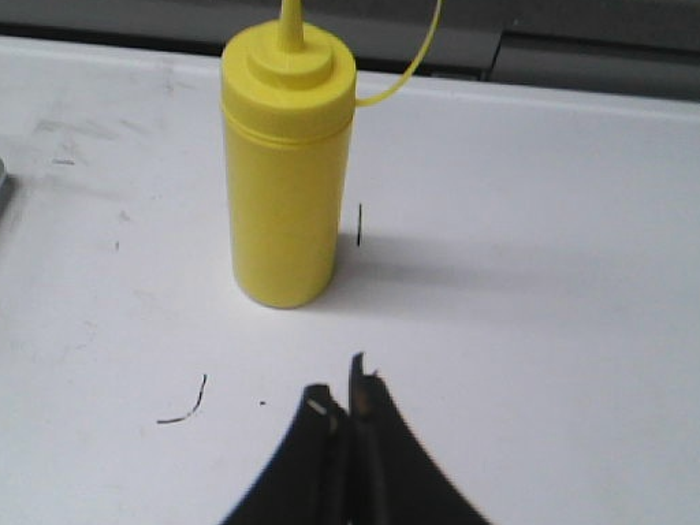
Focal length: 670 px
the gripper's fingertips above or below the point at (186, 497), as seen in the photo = above
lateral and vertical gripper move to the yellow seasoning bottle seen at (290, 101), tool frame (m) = left 0.022, then up 0.030
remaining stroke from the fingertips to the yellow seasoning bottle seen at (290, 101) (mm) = 187
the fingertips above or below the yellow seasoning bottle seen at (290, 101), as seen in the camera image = below
